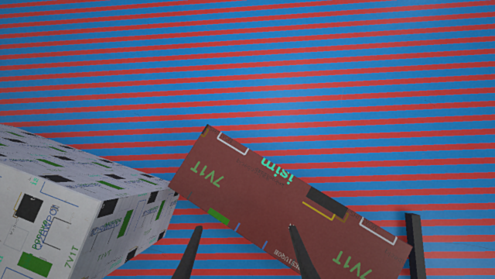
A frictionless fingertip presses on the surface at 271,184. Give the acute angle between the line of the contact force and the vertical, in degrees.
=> approximately 0 degrees
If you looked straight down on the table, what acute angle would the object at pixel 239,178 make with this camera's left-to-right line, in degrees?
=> approximately 31 degrees
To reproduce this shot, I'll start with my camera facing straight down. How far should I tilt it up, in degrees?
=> approximately 10 degrees
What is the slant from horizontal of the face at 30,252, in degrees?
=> approximately 0 degrees
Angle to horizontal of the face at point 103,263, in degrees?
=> approximately 90 degrees
